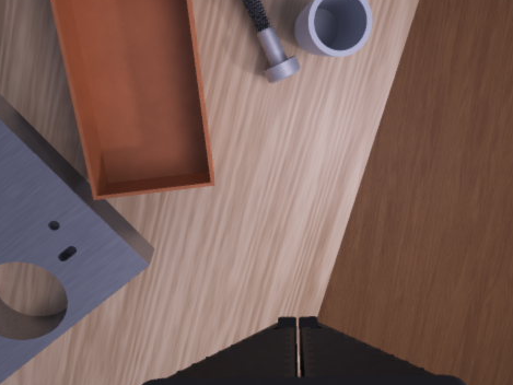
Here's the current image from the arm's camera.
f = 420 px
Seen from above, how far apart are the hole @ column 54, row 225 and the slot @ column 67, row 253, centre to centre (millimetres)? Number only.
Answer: 16
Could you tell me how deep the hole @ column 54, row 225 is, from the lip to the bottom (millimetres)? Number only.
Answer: 5
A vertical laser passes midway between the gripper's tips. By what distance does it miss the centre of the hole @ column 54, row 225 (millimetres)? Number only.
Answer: 106
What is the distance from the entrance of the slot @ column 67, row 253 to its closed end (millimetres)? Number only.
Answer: 9
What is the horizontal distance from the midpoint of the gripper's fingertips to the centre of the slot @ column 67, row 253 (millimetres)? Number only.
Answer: 102
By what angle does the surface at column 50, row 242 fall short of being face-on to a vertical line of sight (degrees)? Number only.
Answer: 0
